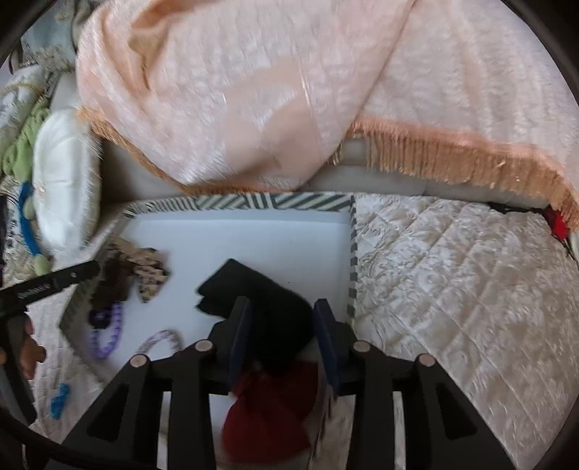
- Camera-wise, the spot at pixel x=231, y=226 or the spot at pixel x=114, y=167, which is closer?
1. the spot at pixel x=114, y=167
2. the spot at pixel x=231, y=226
- 2
- Let me know whether the spot at pixel x=223, y=172 is farther from the camera than 40 cm.
1. No
2. Yes
- 1
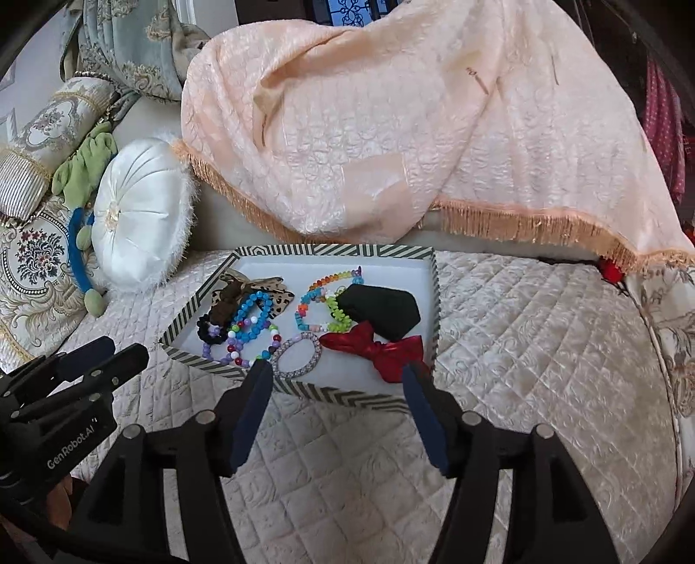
- Camera-wise, the spot at pixel x=438, y=228 or the spot at pixel x=496, y=149, which is closer?
1. the spot at pixel x=438, y=228
2. the spot at pixel x=496, y=149
- 2
- Let me know whether the spot at pixel x=527, y=398 is farther from the camera than 32 cm.
1. Yes
2. No
- 2
